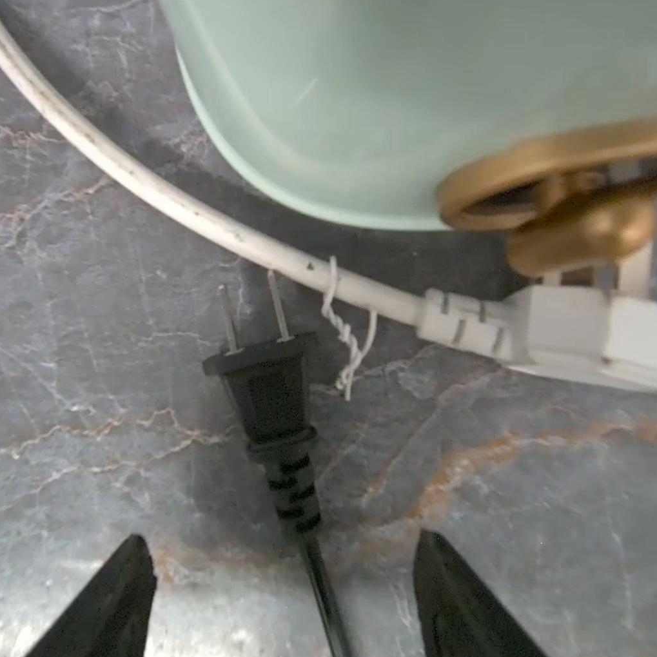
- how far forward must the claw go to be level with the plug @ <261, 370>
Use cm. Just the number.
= 2.1
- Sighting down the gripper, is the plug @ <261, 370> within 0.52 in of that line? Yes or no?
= no
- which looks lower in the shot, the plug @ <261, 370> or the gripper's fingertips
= the gripper's fingertips
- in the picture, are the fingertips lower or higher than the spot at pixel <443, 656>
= higher
